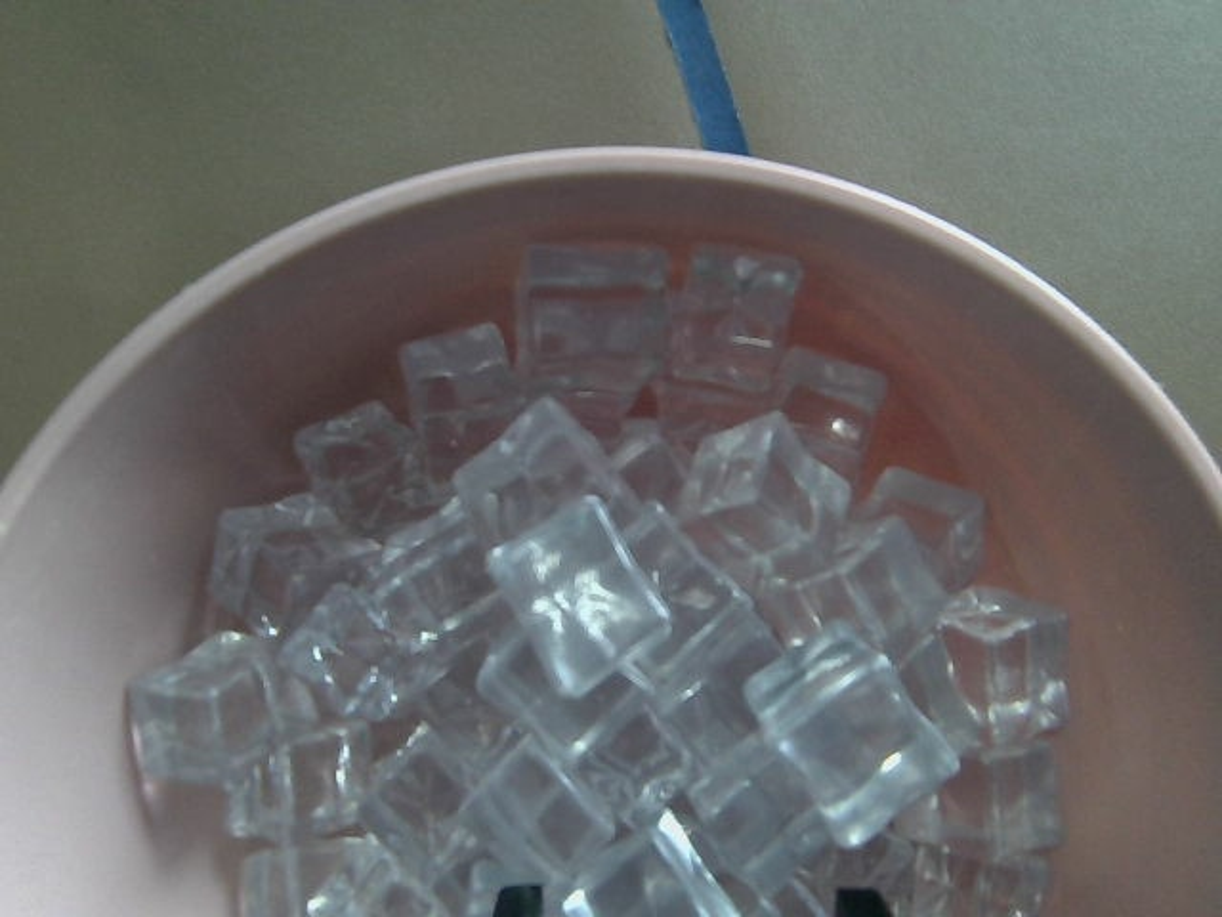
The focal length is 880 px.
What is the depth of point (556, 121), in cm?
21.1
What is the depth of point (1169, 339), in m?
0.221
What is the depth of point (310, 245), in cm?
11.6
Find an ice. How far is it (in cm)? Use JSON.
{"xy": [210, 711], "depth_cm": 16.1}
